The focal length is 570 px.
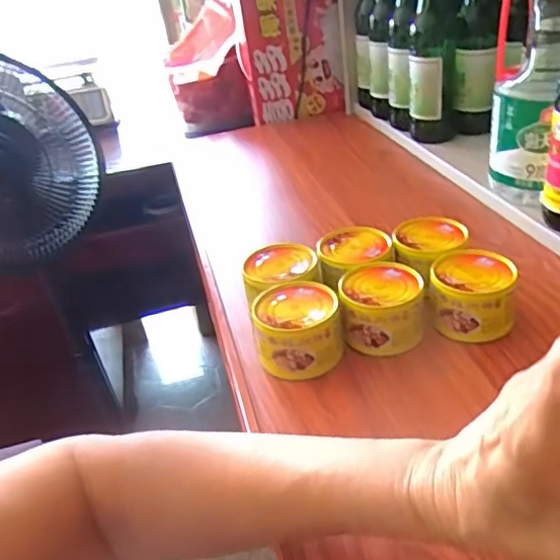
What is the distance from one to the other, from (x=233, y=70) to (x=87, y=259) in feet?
1.798

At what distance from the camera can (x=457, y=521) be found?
0.229 meters

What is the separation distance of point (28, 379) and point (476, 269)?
50.43 inches

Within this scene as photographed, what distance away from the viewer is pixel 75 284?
4.355 ft

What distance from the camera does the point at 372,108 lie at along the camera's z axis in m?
1.043

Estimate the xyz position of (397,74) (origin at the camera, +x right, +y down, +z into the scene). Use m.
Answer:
(0.191, -0.334, 0.918)

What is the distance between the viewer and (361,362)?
468 mm

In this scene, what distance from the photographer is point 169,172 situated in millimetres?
1239

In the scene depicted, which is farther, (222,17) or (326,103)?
(222,17)

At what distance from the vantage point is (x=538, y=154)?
59.9 cm

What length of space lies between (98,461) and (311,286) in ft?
0.752

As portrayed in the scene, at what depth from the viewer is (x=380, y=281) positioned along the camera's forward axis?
486 mm

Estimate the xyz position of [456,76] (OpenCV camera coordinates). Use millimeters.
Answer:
(266, -307, 847)

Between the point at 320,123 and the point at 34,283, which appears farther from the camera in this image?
the point at 34,283

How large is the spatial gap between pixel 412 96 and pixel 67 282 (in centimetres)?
84.3

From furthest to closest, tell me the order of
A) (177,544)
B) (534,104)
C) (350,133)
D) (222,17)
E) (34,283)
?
(222,17)
(34,283)
(350,133)
(534,104)
(177,544)

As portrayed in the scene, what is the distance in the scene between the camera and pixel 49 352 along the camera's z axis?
139.9cm

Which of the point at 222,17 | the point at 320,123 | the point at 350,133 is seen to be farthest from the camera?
the point at 222,17

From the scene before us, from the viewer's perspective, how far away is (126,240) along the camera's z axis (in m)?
1.181

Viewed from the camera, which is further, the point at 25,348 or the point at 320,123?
the point at 25,348

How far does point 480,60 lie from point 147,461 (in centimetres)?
74.8

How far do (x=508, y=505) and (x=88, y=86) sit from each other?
1834 mm

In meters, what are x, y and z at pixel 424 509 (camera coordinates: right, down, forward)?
(0.063, 0.100, 0.242)
